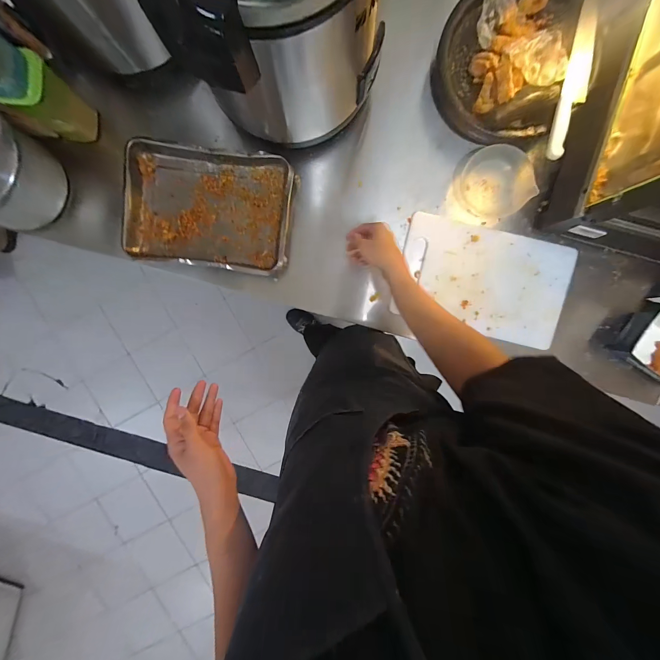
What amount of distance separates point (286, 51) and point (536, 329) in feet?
2.526

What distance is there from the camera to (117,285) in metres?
1.615

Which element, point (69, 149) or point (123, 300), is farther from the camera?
point (123, 300)

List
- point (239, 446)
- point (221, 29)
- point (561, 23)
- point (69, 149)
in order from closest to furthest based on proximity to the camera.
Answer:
point (221, 29)
point (561, 23)
point (69, 149)
point (239, 446)

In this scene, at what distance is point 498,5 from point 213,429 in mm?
1006

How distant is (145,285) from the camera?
5.184ft

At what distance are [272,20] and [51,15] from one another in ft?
1.829

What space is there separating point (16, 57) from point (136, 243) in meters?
0.363

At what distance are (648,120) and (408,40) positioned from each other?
569mm

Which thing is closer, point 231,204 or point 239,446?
point 231,204

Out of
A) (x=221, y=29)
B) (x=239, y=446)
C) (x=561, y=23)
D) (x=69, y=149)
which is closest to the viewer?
(x=221, y=29)

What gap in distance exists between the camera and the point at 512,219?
27.55 inches

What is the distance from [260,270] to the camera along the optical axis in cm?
69.2

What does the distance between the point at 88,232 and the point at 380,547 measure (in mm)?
971

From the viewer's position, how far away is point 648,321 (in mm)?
668

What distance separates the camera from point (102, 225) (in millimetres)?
775

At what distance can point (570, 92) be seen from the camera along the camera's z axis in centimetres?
59.3

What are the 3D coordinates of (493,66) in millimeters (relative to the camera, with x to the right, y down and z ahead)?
(336, -541, 594)

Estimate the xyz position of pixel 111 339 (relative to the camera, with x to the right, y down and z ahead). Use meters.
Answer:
(-1.222, 0.056, 1.619)

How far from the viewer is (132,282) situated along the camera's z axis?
159.4 cm

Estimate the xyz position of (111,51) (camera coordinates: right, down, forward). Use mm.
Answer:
(-494, -630, 654)

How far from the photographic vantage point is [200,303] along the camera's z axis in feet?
5.009

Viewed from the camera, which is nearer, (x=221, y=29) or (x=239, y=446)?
(x=221, y=29)
